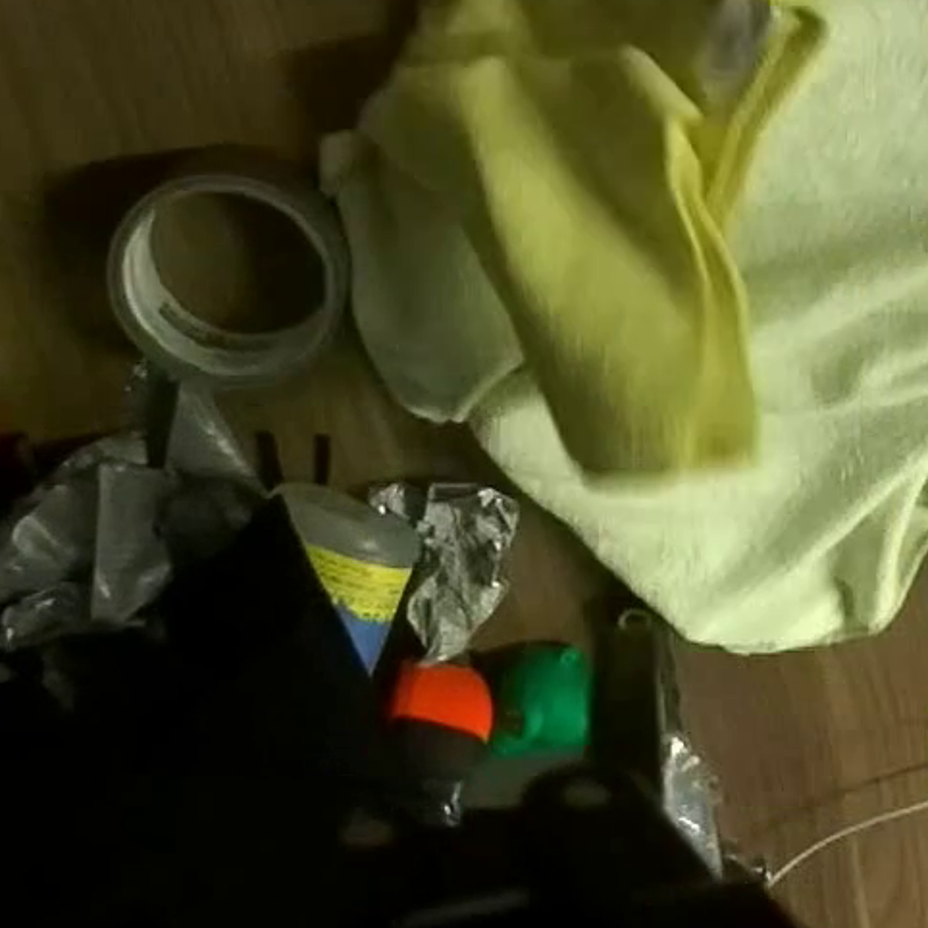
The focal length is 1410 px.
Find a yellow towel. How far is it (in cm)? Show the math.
Pixel: (618, 25)
Opposite edges: (373, 98), (750, 156)
Size in the image = sqrt((750 - 373)^2 + (156 - 98)^2) = 381 px
Actual size ≈ 14.3 cm
Distance from the camera = focal length * actual size / size in the image = 1410 * 14.3 / 381 = 52.9 cm
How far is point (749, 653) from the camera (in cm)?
70.6
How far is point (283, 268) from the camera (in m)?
0.585
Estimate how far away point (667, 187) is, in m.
0.489
